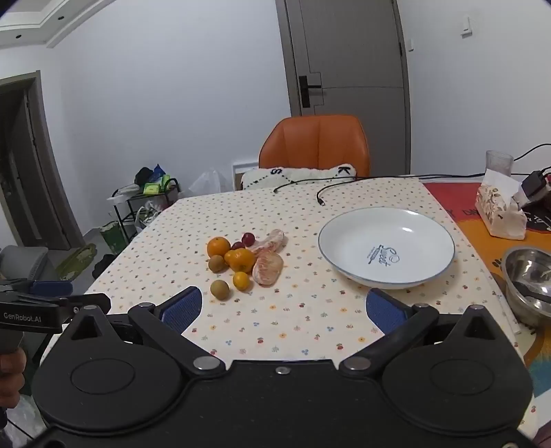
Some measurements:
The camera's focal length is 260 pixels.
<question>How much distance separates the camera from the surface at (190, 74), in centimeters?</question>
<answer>The depth is 161.5 cm.</answer>
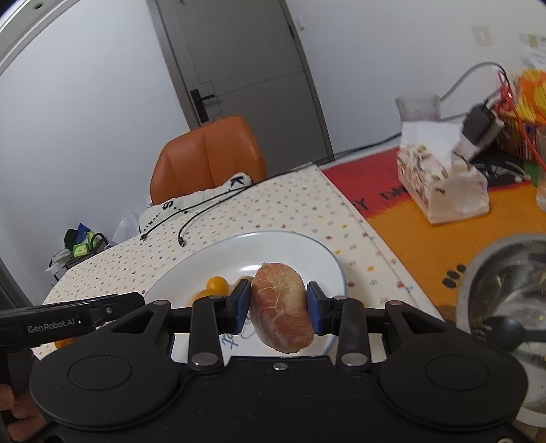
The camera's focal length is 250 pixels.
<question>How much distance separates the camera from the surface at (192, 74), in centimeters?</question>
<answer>The depth is 137.9 cm.</answer>
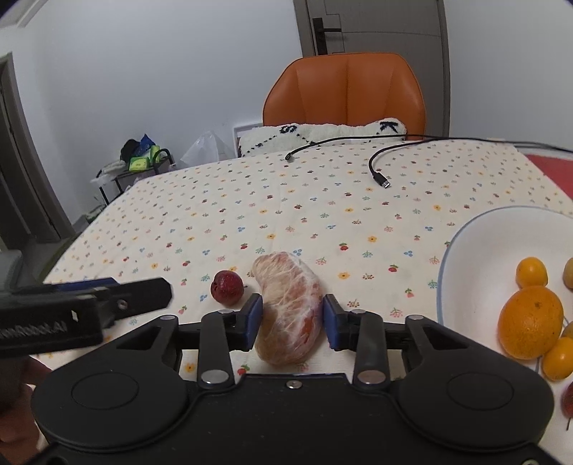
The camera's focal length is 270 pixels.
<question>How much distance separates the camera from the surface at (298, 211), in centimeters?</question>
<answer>The depth is 27.0 cm.</answer>
